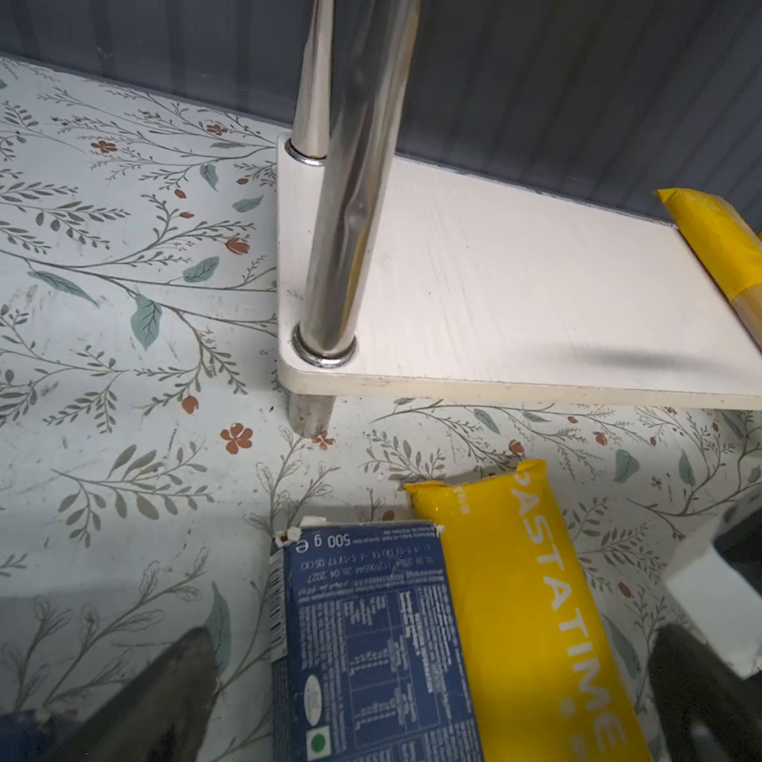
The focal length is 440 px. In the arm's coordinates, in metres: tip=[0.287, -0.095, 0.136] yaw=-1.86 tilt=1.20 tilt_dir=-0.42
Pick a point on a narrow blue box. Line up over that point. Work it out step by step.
Narrow blue box: at (373, 700)
Where the gripper would land: (353, 710)
Gap right in the picture ≈ 0.006 m
Gap up in the picture ≈ 0.003 m
Picture right, in the arm's axes = (cos(yaw), sin(yaw)) = (cos(-1.86), sin(-1.86)) = (-0.285, -0.958)
Picture up, in the arm's axes = (-sin(yaw), cos(yaw)) = (0.958, -0.285)
Move = gap right * picture right + gap up * picture up = 0.006 * (-0.285, -0.958) + 0.003 * (0.958, -0.285) = (0.001, -0.007) m
Goal = tip + move = (0.287, -0.095) + (0.001, -0.007) = (0.288, -0.102) m
Distance to move = sqrt(0.001^2 + (-0.007)^2) = 0.007 m
Lined up to begin with (within 0.02 m)? 0.007 < 0.02, so yes
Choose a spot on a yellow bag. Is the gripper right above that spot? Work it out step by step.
Yellow bag: at (562, 735)
Where the gripper would land: (353, 710)
Gap right in the picture ≈ 0.090 m
Gap up in the picture ≈ -0.004 m
Picture right, in the arm's axes = (cos(yaw), sin(yaw)) = (cos(-1.86), sin(-1.86)) = (-0.285, -0.958)
Picture up, in the arm's axes = (-sin(yaw), cos(yaw)) = (0.958, -0.285)
Move = gap right * picture right + gap up * picture up = 0.090 * (-0.285, -0.958) + (-0.004) * (0.958, -0.285) = (-0.029, -0.085) m
Goal = tip + move = (0.287, -0.095) + (-0.029, -0.085) = (0.258, -0.180) m
Distance to move = sqrt((-0.029)^2 + (-0.085)^2) = 0.090 m
Lined up (within 0.02 m)? 0.090 >= 0.02, so no
